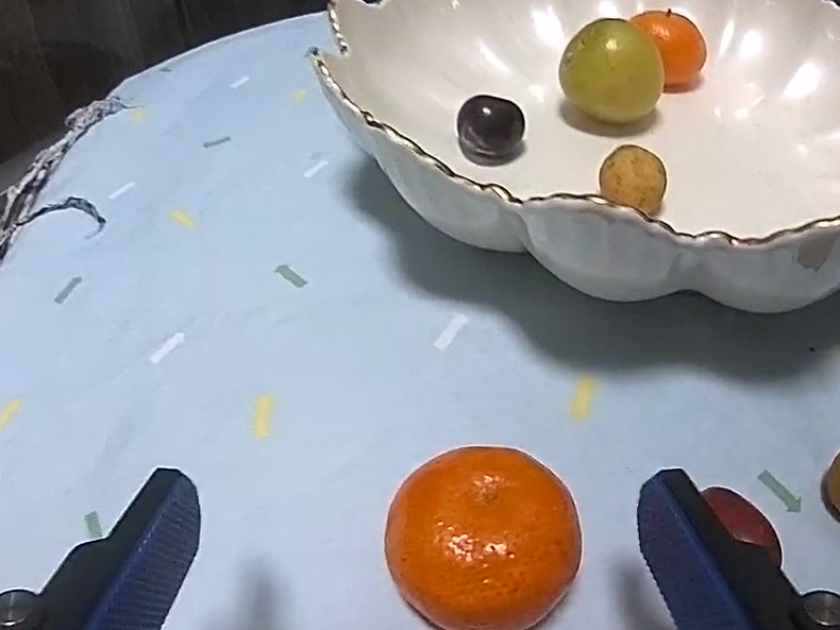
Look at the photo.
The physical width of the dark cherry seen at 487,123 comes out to 1 inch.
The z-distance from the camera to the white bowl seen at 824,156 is 10 inches.
